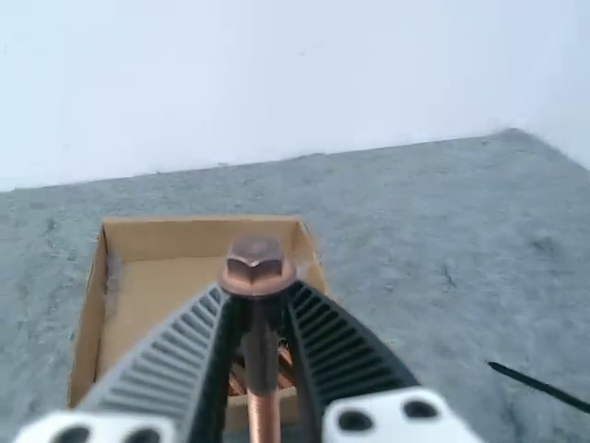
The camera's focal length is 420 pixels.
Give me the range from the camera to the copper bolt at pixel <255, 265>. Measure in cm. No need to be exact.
about 11 cm
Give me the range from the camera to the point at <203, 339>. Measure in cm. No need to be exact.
about 9 cm
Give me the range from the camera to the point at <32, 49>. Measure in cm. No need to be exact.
about 46 cm
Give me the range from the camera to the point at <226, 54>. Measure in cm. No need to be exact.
about 53 cm
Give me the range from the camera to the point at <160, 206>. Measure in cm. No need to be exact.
about 54 cm
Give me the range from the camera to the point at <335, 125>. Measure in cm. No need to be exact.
about 66 cm
